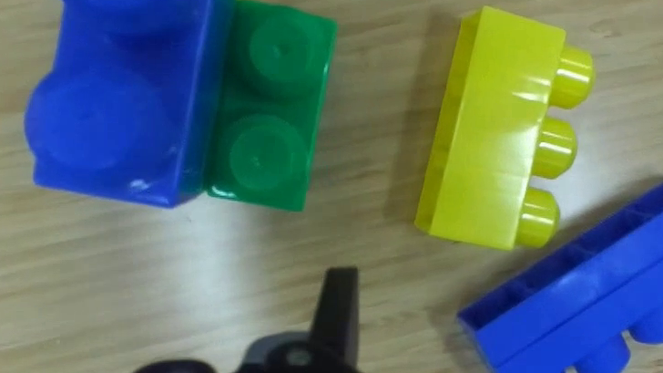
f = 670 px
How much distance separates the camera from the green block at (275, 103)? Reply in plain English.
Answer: Estimated at 211 mm.
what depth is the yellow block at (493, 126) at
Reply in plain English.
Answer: About 260 mm from the camera.
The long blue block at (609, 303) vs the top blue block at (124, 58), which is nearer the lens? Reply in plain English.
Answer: The top blue block, it seems.
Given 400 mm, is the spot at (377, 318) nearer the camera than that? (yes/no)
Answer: yes
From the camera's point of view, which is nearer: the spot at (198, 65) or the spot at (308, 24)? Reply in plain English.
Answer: The spot at (198, 65) sits closer.
